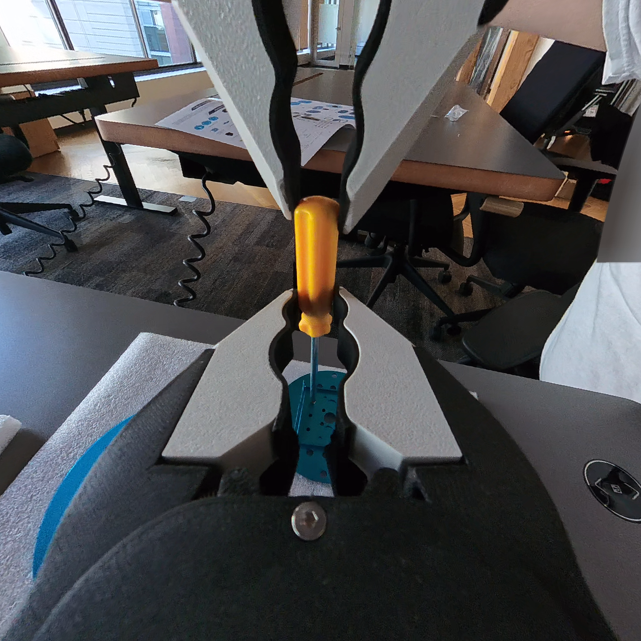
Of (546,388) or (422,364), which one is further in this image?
(546,388)

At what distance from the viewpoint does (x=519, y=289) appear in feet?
3.39

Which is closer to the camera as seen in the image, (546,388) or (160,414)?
(160,414)

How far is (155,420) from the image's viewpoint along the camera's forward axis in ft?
0.24

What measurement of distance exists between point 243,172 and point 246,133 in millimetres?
491

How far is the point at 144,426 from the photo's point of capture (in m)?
0.07

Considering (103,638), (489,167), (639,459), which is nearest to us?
(103,638)

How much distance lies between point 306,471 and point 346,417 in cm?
12.7

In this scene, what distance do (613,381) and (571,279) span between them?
69.6cm

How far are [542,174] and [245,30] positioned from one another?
0.50 metres

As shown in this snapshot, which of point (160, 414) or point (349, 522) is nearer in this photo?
point (349, 522)

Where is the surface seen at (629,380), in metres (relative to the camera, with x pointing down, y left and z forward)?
(0.052, -0.272, 0.260)

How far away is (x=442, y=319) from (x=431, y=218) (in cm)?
42.1

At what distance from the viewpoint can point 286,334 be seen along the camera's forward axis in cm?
10.3

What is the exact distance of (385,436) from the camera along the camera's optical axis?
6.8cm

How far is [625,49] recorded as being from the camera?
9.31 inches

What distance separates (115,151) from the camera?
1.65 m

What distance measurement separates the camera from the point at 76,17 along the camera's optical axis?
3.00m

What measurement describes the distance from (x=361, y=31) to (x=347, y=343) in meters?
6.59

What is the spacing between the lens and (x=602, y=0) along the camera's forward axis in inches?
8.68

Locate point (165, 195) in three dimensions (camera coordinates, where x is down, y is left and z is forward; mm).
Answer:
(-913, 1124, 2084)

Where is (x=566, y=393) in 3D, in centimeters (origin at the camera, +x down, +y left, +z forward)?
(5.7, -19.4, 23.3)

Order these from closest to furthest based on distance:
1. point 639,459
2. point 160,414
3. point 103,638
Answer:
point 103,638, point 160,414, point 639,459
